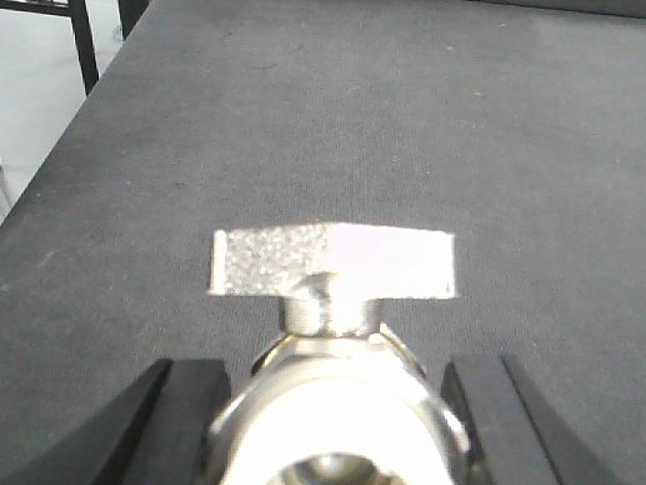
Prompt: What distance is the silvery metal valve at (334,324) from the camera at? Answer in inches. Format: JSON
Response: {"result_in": 4.1}

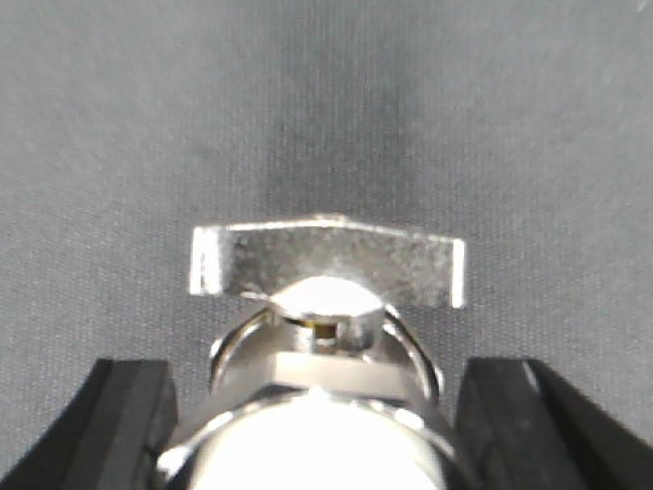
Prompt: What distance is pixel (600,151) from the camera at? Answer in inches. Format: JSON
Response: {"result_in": 9.7}

